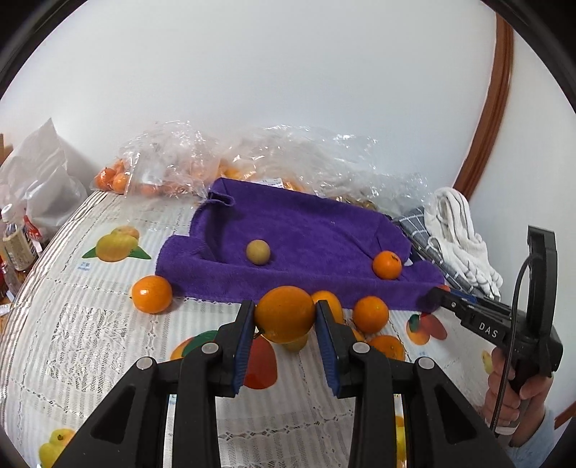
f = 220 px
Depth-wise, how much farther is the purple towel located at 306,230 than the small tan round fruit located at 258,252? My estimate is 10.3 cm.
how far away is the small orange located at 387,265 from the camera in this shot About 27.3 cm from the camera.
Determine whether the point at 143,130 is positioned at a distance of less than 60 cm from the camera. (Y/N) Y
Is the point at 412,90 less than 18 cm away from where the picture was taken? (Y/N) N
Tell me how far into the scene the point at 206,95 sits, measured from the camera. Depth: 32.6 cm.
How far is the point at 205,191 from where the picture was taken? Around 29.0 cm.
